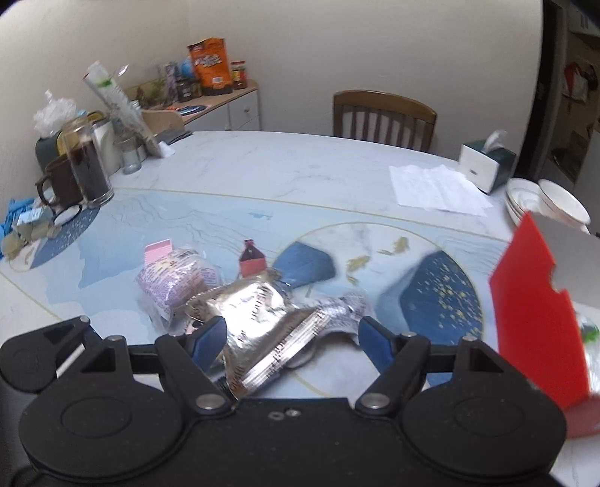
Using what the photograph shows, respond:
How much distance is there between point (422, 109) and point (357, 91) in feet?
0.920

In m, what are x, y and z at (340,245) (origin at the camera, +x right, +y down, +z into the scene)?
(0.057, -0.013, 0.339)

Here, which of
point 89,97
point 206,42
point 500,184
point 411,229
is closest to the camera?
point 411,229

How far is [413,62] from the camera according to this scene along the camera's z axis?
2.867 ft

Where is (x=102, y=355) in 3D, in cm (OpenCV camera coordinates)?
(-5.9, 3.1, 6.8)

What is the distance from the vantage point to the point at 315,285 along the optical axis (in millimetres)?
293

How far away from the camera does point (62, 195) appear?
1.387ft

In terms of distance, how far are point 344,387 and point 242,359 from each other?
0.087 meters

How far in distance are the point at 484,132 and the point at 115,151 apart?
138.5 cm

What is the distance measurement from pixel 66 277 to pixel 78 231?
119 millimetres

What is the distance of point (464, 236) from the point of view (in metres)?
0.348

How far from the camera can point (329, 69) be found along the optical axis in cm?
100.2

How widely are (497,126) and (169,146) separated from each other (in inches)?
51.56

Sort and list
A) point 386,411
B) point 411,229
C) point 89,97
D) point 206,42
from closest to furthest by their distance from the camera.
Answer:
point 386,411
point 411,229
point 89,97
point 206,42

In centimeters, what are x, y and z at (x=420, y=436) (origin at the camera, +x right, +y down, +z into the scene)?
(2.5, 3.5, 4.2)

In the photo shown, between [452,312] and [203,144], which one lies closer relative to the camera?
[452,312]

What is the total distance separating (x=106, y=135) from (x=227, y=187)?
1.098ft

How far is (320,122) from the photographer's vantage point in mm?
1182

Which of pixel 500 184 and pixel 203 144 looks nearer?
pixel 500 184

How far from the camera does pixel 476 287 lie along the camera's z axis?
0.923 feet

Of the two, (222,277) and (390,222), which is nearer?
(222,277)

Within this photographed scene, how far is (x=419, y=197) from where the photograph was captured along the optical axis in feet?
1.374

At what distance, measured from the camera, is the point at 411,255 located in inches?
12.70
